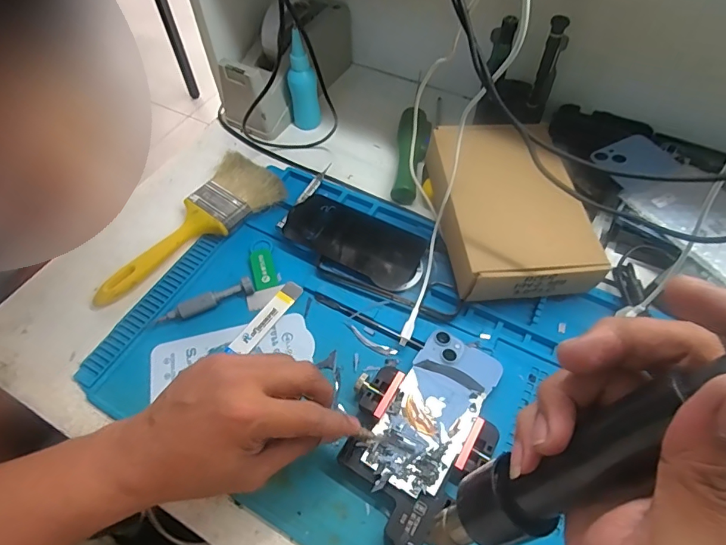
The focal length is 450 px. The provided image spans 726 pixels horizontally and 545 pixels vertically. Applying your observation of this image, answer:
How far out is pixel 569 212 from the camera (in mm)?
422

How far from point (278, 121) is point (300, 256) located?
0.701 feet

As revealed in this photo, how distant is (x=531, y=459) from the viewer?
0.662 ft

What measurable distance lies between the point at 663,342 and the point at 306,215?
14.24 inches

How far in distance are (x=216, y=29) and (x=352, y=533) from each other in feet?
1.785

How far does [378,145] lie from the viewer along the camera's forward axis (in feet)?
1.888

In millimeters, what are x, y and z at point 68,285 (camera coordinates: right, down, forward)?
(-304, 13, 459)

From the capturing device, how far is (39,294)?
455 millimetres

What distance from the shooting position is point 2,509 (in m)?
0.266

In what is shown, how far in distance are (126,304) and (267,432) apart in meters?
0.252

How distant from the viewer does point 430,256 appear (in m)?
0.445

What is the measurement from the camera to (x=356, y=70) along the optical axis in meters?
0.669

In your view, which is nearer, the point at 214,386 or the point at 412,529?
the point at 214,386

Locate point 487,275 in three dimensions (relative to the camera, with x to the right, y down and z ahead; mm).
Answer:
(106, 2, 380)

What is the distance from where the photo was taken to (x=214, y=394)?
0.273 m

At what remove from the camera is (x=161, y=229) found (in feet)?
1.720

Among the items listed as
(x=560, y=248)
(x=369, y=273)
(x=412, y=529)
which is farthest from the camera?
(x=369, y=273)

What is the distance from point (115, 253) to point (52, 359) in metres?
0.122

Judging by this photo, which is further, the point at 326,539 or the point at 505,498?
the point at 326,539

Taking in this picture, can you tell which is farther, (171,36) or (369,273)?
(171,36)

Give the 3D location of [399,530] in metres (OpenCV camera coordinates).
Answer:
(0.026, 0.184, 0.318)

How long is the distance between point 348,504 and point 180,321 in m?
0.228

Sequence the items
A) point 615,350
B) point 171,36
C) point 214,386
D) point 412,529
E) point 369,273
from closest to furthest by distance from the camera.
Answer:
point 615,350, point 214,386, point 412,529, point 369,273, point 171,36
